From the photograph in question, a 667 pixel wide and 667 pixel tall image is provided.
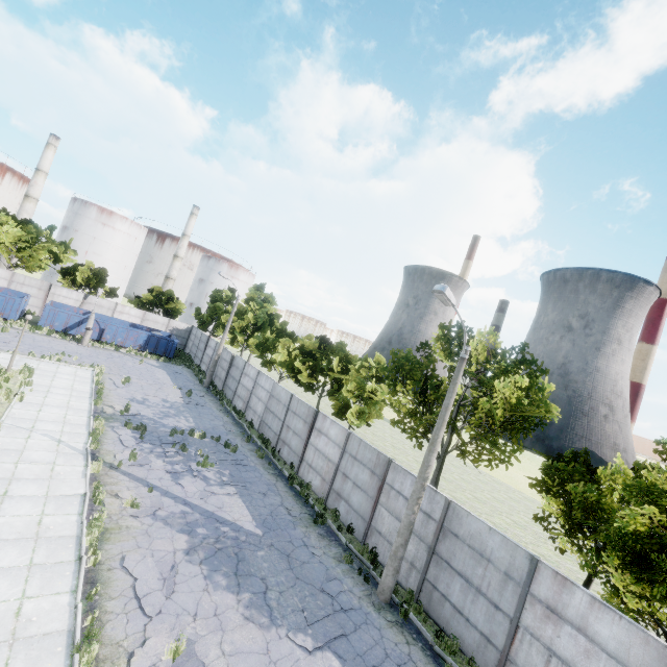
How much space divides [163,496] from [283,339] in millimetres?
18122

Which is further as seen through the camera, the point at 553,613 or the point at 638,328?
the point at 638,328

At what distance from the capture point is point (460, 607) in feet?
34.4

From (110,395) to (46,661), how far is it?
1666 centimetres

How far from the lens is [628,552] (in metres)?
8.69

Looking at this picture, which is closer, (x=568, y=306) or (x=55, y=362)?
(x=55, y=362)

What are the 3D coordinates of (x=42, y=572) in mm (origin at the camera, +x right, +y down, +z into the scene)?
(-7022, 5766, 8039)

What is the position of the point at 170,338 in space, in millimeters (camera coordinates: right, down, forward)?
(-17835, 513, 36469)

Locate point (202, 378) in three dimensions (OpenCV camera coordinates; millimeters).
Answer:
(-12734, 4414, 32469)

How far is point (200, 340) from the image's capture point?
130ft

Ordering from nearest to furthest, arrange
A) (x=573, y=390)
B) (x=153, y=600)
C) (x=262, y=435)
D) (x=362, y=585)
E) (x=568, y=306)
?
(x=153, y=600) < (x=362, y=585) < (x=262, y=435) < (x=573, y=390) < (x=568, y=306)

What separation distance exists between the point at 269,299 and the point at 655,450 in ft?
104

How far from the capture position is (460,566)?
10836mm

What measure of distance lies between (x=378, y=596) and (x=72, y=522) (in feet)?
32.2

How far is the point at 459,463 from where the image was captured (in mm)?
35781

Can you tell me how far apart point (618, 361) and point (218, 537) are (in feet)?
302

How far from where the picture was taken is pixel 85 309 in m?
37.6

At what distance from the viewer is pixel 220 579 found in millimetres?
9656

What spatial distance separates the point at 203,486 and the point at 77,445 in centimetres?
548

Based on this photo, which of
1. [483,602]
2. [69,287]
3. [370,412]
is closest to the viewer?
[483,602]

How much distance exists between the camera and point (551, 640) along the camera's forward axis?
8.65 m

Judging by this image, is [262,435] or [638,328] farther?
[638,328]

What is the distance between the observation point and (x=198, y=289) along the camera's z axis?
246 ft
